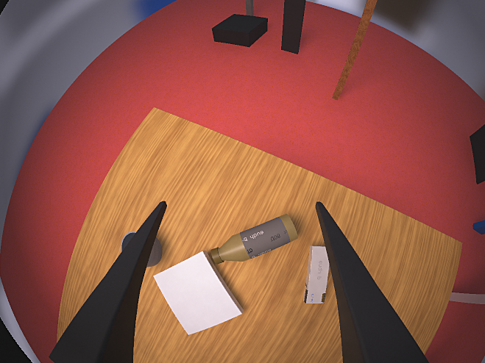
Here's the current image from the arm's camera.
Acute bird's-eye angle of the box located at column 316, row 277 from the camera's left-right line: 81°
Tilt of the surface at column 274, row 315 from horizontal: 0°
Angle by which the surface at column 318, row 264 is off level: 0°
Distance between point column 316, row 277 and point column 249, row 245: 14 centimetres
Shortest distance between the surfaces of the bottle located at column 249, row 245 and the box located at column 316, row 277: 3 centimetres
